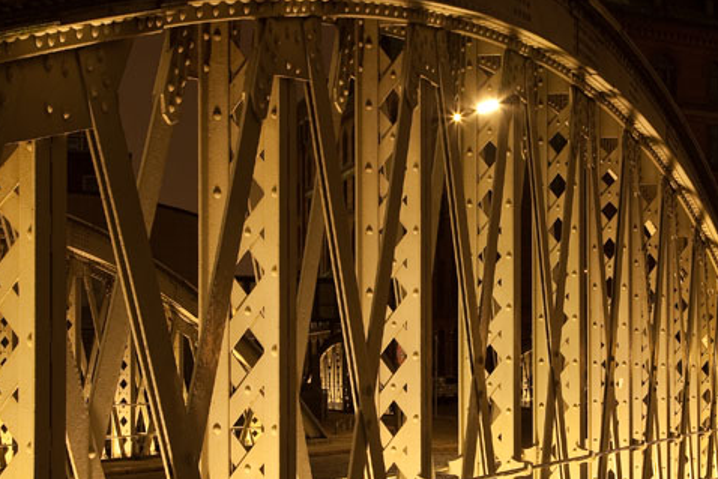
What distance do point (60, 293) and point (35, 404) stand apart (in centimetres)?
40

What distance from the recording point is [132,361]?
32274 millimetres

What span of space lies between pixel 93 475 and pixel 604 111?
8.49m

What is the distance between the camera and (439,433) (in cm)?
4113

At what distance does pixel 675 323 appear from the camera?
669 inches

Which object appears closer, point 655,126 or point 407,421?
point 407,421

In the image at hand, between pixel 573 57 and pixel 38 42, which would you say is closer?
pixel 38 42

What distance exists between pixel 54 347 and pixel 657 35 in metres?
62.0

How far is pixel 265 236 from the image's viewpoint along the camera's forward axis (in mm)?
7598

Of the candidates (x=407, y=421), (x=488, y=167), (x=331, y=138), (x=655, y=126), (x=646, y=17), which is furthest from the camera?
(x=646, y=17)

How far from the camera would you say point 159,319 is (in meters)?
6.27

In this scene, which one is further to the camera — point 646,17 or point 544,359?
point 646,17

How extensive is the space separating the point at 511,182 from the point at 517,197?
0.51ft

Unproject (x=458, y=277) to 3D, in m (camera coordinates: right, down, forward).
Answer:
(0.63, 0.24, 10.08)

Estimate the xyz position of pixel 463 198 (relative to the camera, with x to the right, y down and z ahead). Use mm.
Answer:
(650, -252, 10002)

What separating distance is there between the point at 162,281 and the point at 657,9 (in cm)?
4320

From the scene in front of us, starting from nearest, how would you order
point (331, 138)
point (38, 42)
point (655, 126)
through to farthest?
point (38, 42)
point (331, 138)
point (655, 126)

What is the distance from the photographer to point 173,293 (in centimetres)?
2771

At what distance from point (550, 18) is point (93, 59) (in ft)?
19.6

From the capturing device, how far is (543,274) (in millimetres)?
11717

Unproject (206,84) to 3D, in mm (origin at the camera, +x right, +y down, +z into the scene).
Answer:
(-683, -694, 7257)

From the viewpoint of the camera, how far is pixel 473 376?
984cm

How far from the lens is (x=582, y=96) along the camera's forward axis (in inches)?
508
